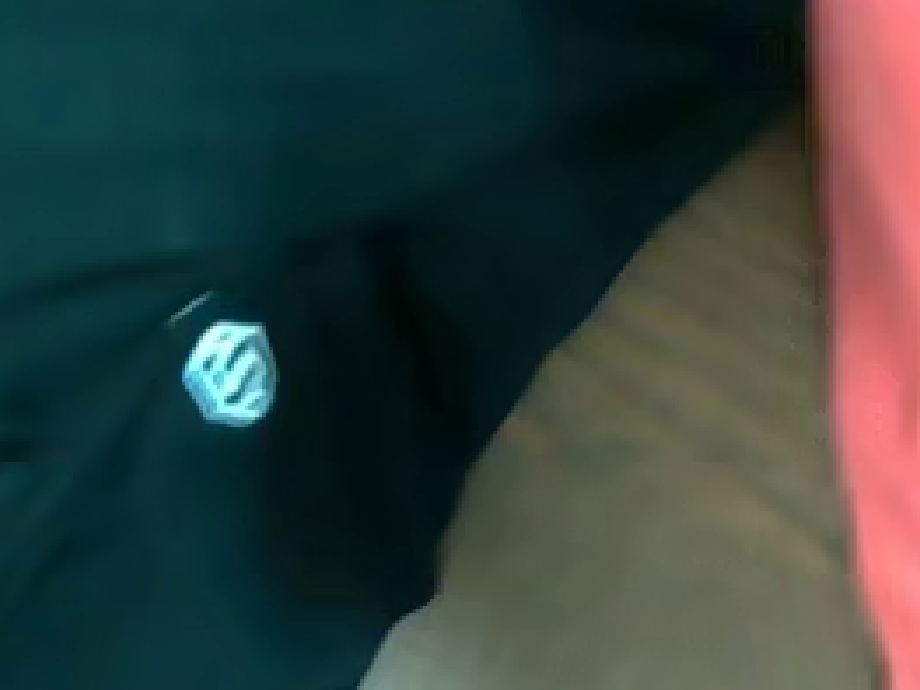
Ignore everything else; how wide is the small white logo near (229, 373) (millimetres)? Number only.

17

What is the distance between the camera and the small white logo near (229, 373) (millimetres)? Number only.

217

